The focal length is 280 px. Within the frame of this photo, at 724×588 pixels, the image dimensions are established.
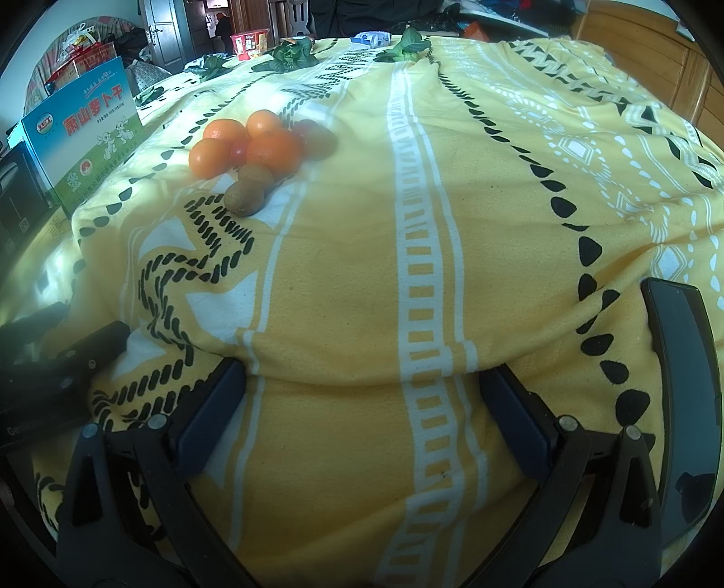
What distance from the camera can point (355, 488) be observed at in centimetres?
7.0

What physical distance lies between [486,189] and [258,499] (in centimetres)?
16.8

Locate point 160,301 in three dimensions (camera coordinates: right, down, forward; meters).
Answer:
(-0.087, 0.006, 0.102)

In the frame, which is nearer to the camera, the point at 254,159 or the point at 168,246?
the point at 168,246

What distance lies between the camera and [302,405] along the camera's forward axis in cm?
8.7

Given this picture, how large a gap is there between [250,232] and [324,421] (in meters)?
0.10

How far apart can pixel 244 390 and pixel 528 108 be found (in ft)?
1.29

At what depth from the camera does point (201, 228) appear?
0.14 m

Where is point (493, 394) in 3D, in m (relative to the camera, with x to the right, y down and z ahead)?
(0.048, 0.037, 0.084)

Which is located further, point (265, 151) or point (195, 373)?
point (265, 151)

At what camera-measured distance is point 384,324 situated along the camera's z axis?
0.326 ft

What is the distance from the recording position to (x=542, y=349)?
92mm

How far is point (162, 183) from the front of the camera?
0.17 meters

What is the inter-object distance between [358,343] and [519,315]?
0.07 metres

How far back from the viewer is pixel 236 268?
117 millimetres

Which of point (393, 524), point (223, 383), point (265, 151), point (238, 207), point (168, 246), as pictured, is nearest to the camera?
point (393, 524)

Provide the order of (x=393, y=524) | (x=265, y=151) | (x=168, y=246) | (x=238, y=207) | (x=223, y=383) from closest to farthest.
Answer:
1. (x=393, y=524)
2. (x=223, y=383)
3. (x=168, y=246)
4. (x=238, y=207)
5. (x=265, y=151)

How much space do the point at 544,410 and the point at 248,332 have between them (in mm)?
105

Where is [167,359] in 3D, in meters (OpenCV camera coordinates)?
(-0.084, 0.032, 0.100)

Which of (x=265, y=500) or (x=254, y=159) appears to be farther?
(x=254, y=159)

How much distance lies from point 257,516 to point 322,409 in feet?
0.15

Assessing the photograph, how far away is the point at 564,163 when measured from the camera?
0.16m

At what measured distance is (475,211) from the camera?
0.12 meters
